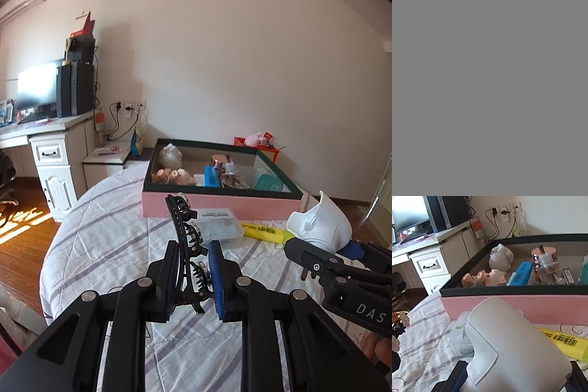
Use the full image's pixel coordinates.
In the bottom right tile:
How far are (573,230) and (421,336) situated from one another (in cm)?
127.5

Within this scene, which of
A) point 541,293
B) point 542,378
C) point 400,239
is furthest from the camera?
point 400,239

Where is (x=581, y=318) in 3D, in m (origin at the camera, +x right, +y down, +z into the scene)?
(0.113, 0.029, 0.212)

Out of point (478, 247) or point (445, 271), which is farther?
point (478, 247)

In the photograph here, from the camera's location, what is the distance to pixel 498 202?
1321 mm

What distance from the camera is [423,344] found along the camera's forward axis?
0.27 m

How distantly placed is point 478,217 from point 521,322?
4.910 feet

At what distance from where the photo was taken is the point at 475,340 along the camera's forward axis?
77 mm

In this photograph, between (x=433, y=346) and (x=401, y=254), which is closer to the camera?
(x=433, y=346)

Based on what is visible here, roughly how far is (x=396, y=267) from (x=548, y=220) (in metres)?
1.76

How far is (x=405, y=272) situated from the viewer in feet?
7.17

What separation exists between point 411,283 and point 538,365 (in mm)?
2439

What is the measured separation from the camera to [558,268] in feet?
0.91

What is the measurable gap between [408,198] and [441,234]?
714 mm

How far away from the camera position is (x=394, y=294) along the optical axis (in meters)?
1.61

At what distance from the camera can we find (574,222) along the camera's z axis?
1170mm

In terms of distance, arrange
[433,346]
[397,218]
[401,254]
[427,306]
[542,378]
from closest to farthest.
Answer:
[542,378] < [433,346] < [427,306] < [401,254] < [397,218]

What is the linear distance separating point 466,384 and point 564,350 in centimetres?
13.9

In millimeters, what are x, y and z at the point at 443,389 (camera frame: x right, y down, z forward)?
(-22, 42, 76)

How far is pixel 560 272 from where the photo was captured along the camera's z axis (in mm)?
278

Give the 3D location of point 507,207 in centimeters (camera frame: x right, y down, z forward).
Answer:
(11.5, -65.7, 131.4)

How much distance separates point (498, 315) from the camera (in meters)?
0.08

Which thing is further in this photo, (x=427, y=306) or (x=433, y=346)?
(x=427, y=306)
